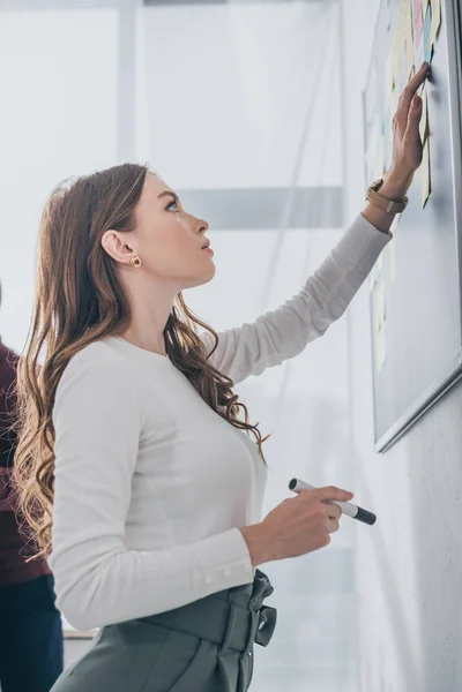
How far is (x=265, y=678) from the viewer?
2.35 meters

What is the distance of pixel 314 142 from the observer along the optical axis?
2.65 m

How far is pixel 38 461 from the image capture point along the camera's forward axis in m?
1.09

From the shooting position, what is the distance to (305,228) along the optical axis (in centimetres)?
261

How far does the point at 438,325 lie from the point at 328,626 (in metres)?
1.58

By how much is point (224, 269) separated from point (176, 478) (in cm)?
169

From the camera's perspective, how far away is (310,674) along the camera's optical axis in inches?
92.4

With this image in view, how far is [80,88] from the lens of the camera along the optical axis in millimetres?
2764

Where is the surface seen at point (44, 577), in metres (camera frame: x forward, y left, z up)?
(1.66, 0.39, -0.49)

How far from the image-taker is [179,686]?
899 mm

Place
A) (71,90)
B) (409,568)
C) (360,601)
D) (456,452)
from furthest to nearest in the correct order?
(71,90) → (360,601) → (409,568) → (456,452)

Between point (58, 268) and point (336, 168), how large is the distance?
1.71m

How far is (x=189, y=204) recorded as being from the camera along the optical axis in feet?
8.73

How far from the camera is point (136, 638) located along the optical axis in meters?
0.92

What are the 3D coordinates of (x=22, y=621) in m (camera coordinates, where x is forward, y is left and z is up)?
(1.63, 0.43, -0.57)

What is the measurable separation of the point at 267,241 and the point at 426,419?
1.47m

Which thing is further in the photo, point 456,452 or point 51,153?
point 51,153

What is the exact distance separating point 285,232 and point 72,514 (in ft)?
6.23

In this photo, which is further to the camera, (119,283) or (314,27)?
(314,27)

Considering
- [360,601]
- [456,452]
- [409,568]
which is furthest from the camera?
[360,601]

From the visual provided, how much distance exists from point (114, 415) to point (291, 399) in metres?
1.66

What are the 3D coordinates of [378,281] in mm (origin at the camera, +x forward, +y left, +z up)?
(1700, -318, 138)
